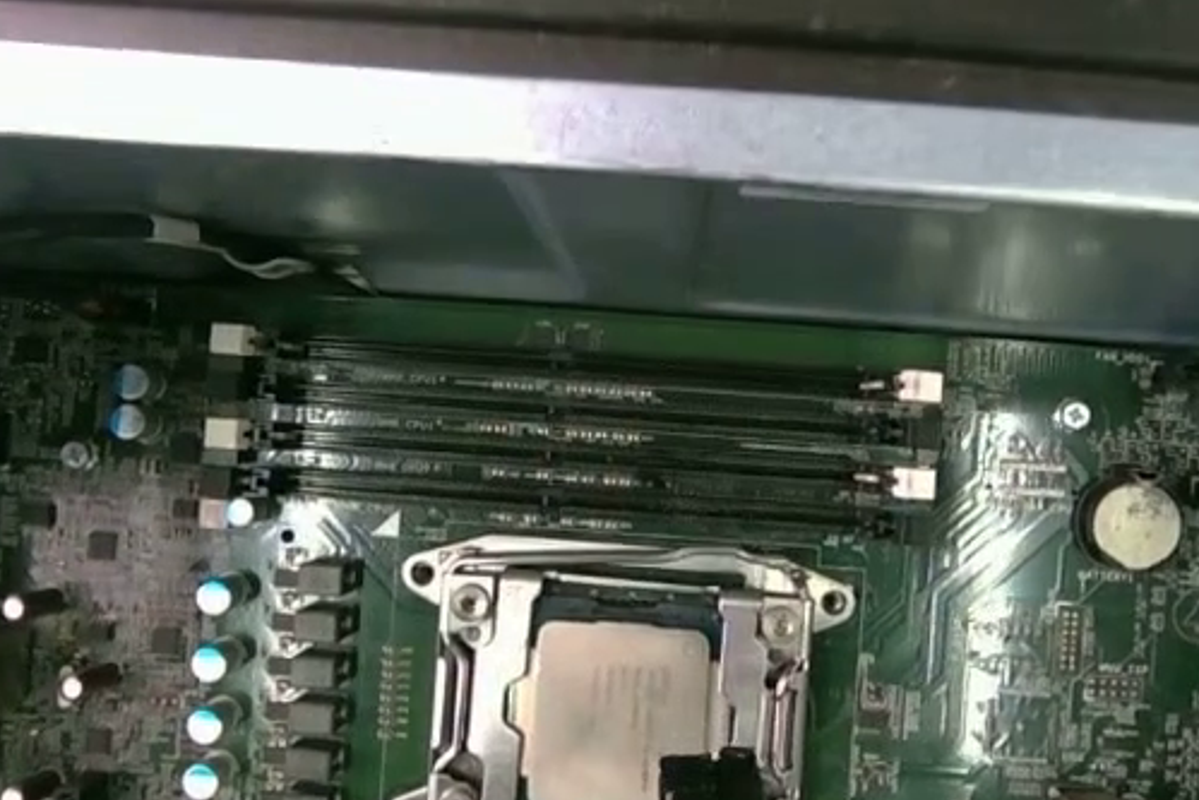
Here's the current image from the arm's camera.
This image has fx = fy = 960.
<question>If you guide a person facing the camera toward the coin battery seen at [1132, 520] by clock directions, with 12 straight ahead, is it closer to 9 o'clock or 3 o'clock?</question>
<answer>9 o'clock.</answer>
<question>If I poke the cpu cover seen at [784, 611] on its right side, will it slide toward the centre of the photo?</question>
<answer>Yes.</answer>
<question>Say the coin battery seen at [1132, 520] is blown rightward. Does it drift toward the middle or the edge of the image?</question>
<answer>The edge.</answer>
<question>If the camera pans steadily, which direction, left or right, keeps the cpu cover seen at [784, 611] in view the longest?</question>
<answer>Right.</answer>
